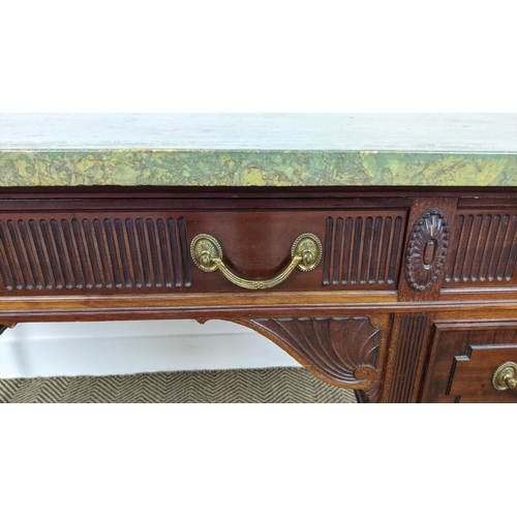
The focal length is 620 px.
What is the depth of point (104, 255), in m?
0.622
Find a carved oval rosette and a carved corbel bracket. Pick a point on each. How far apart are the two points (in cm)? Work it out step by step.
Carved oval rosette: at (427, 249), depth ≈ 61.9 cm
Carved corbel bracket: at (329, 347), depth ≈ 66.8 cm
Offset in the image plane ≈ 14.0 cm
Depth offset = 66.8 - 61.9 = 4.9 cm
Straight-line distance = √(offset in the image plane² + depth offset²) = √(14.0² + 4.9²) = 14.8 cm
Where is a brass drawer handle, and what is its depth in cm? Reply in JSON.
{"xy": [215, 256], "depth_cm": 61.7}
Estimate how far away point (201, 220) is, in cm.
61.0
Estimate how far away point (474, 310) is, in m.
0.648
